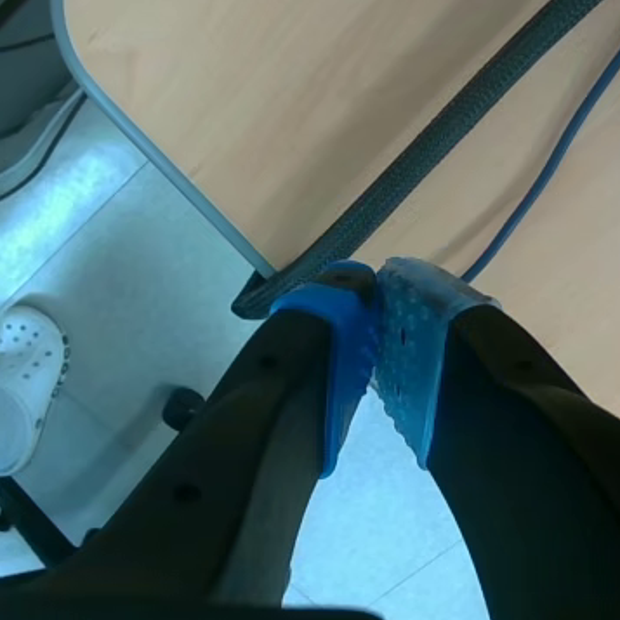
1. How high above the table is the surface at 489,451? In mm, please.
It's 242 mm up.
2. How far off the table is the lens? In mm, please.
The camera is at 321 mm.
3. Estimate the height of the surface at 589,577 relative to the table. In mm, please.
Its height is 265 mm.
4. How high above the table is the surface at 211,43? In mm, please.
Its height is 0 mm.
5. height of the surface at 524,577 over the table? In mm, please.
It's 254 mm up.
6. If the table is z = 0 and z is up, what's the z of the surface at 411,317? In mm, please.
It's 214 mm up.
